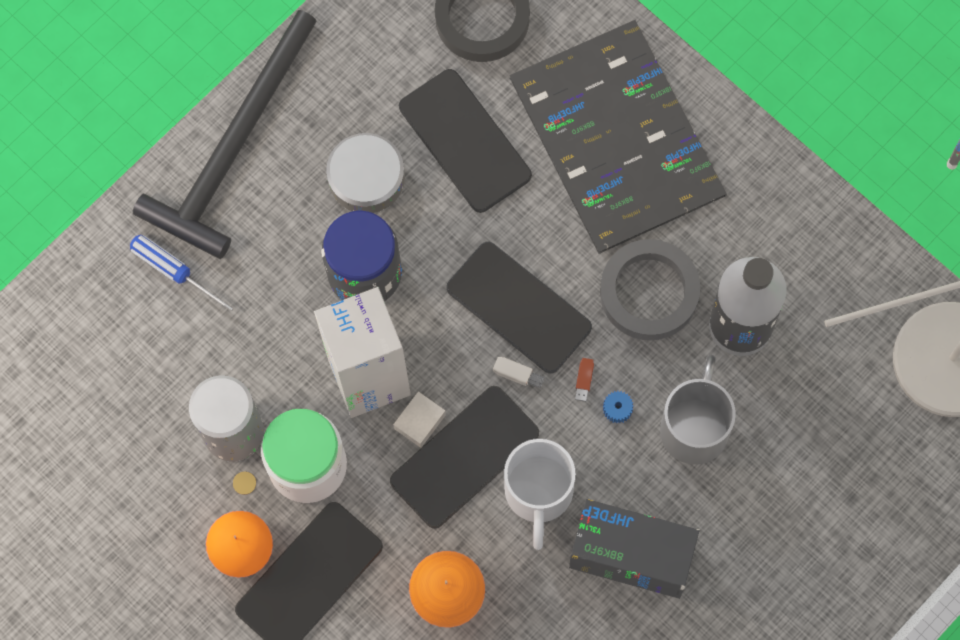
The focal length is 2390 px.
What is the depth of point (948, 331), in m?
2.582
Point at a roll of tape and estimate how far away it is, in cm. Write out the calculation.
Location: (663, 256)
Edges: (650, 239), (650, 340)
Size in pixels = 340 - 239 = 101 px
Actual size ≈ 11.3 cm
Distance from the camera = focal length · actual size / size in pixels = 2390 · 11.3 / 101 = 267.4 cm
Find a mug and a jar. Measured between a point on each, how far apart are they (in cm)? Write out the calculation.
Mug: at (698, 418), depth ≈ 257.0 cm
Jar: at (361, 255), depth ≈ 251.9 cm
Gap across the image ≈ 39.9 cm
Depth gap = 257.0 - 251.9 = 5.1 cm
Distance = √(gap across the image² + depth gap²) = √(39.9² + 5.1²) = 40.2 cm
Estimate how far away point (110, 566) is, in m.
2.539
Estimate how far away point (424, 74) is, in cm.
268.6
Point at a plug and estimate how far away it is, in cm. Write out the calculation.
Location: (517, 372)
Edges: (495, 363), (542, 382)
Size in pixels = √((542 - 495)² + (382 - 363)²) = 51 px
Actual size ≈ 5.5 cm
Distance from the camera = focal length · actual size / size in pixels = 2390 · 5.5 / 51 = 257.7 cm
